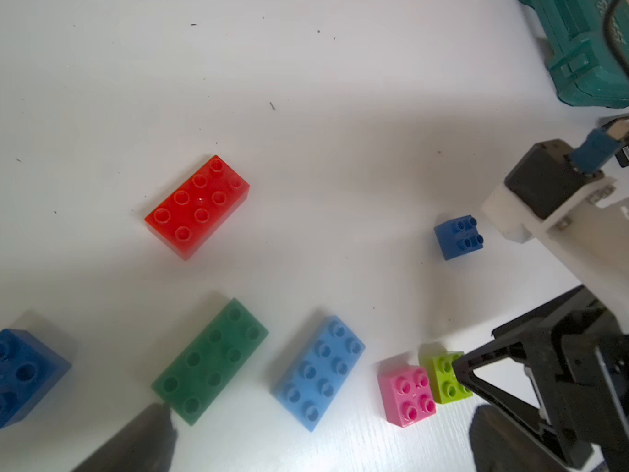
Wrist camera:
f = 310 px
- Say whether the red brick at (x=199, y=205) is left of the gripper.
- yes
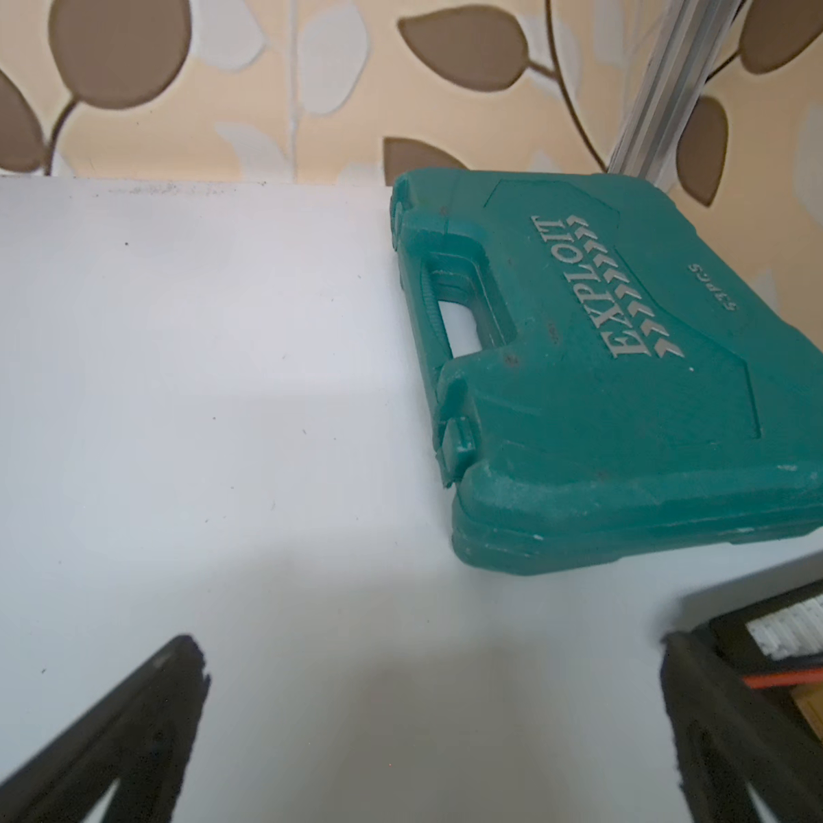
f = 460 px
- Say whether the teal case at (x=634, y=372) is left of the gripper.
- no
